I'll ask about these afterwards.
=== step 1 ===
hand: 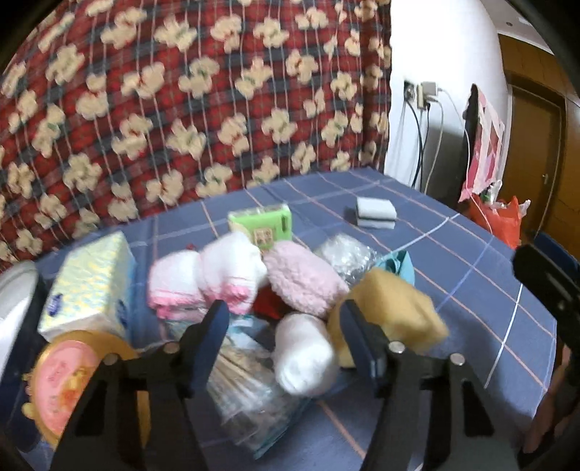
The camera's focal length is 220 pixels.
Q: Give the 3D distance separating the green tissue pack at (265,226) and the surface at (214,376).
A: 0.158 m
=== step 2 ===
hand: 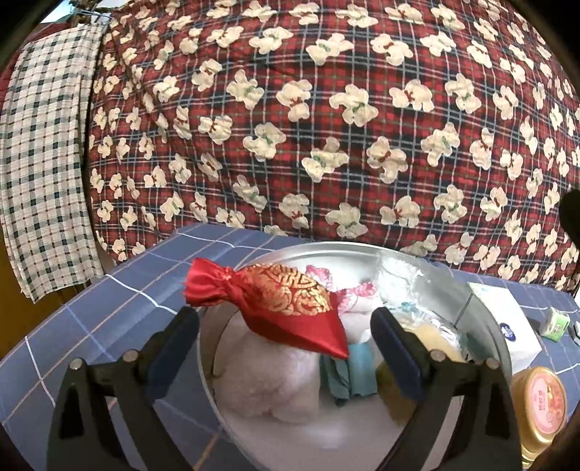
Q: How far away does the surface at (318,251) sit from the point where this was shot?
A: 0.269 m
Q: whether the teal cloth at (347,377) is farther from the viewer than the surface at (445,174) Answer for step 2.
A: No
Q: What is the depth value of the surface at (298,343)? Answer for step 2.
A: 0.111 m
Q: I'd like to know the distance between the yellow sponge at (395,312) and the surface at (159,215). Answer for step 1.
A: 0.395 m
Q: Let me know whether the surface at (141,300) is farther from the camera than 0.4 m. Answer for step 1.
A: No
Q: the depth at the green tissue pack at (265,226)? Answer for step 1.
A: 0.235 m
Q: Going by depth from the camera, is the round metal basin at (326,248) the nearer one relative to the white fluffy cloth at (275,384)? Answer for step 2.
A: No
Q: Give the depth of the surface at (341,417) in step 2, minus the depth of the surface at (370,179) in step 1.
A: -0.348 m
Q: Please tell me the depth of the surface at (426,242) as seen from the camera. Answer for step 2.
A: 0.356 m
